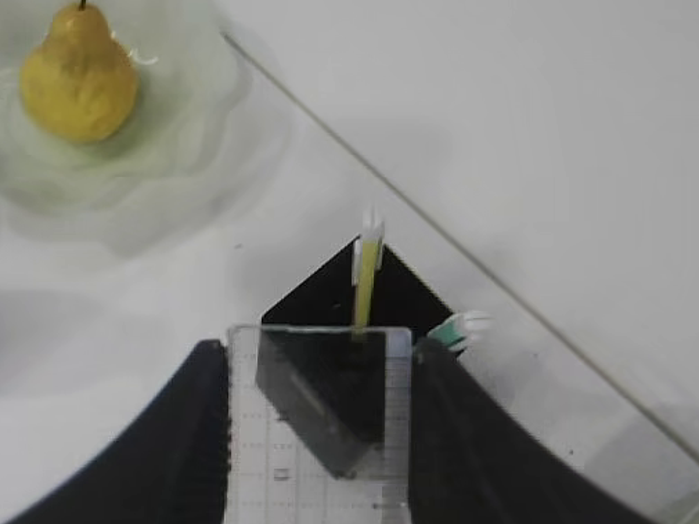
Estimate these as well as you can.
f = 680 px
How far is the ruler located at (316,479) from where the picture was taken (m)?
0.125 metres.
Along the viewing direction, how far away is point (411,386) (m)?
0.109 metres.
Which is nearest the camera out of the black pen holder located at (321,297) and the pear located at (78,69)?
The black pen holder.
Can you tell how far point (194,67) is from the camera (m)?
0.461 metres.
